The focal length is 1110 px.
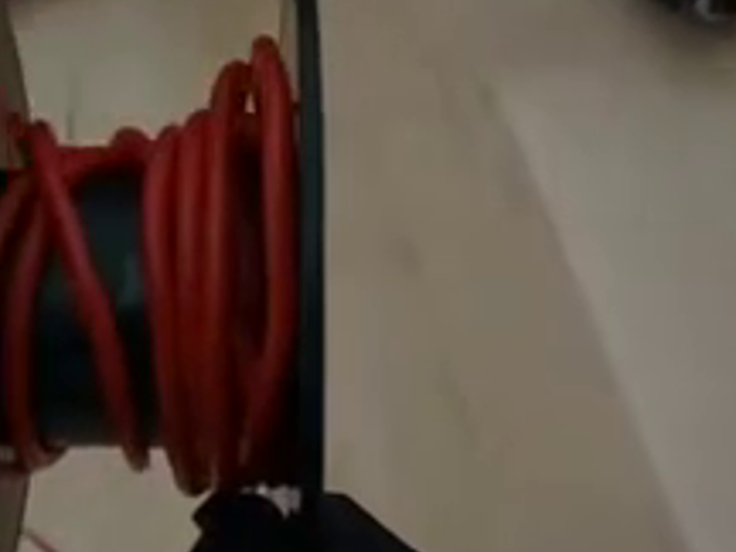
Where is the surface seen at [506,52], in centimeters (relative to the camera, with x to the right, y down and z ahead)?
(4.8, -8.1, 42.0)

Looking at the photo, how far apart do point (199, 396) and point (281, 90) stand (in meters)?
0.031

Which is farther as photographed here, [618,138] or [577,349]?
[618,138]

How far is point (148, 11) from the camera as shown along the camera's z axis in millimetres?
499

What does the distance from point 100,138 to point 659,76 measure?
0.224 metres

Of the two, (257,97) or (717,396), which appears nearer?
(257,97)

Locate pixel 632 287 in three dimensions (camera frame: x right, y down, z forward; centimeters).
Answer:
(8.0, 0.4, 35.7)

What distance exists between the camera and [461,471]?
1.126 feet

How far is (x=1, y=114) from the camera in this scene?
13.3 centimetres

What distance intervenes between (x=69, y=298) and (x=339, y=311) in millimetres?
276

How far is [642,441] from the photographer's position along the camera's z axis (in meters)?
0.331

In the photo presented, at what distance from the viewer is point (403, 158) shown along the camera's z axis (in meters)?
0.411

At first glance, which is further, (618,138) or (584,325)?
(618,138)

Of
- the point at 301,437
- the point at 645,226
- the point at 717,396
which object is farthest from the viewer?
the point at 645,226

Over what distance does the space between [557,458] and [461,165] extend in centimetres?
11.6

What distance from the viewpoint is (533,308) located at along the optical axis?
36.4cm

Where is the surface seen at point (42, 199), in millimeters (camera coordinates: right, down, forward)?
(-34, -8, 114)

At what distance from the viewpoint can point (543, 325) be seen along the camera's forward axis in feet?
1.181

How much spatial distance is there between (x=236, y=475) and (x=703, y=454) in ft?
0.794

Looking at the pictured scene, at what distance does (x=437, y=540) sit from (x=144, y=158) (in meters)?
0.240

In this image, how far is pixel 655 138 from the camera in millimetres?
382

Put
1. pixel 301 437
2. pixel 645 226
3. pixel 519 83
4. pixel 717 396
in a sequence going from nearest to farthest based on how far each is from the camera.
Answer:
pixel 301 437
pixel 717 396
pixel 645 226
pixel 519 83

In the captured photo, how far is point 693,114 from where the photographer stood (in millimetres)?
382
